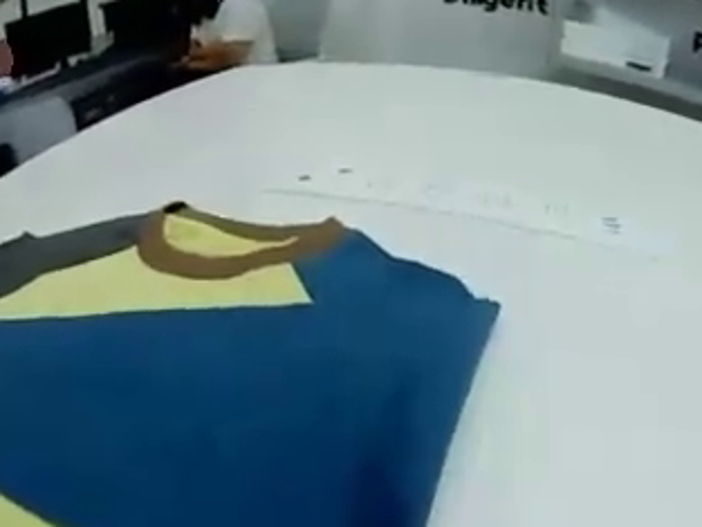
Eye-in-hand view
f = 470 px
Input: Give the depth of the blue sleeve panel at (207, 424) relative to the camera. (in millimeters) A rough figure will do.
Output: Around 159 mm.
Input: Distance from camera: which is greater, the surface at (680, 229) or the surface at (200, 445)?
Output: Looks like the surface at (680, 229).
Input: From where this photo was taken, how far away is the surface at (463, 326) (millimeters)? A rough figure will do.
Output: Looks like 198 mm.
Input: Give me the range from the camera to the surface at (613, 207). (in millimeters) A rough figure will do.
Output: Around 320 mm.
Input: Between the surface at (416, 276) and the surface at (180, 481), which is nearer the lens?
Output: The surface at (180, 481), it seems.
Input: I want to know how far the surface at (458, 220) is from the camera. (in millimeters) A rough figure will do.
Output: It's roughly 296 mm from the lens.
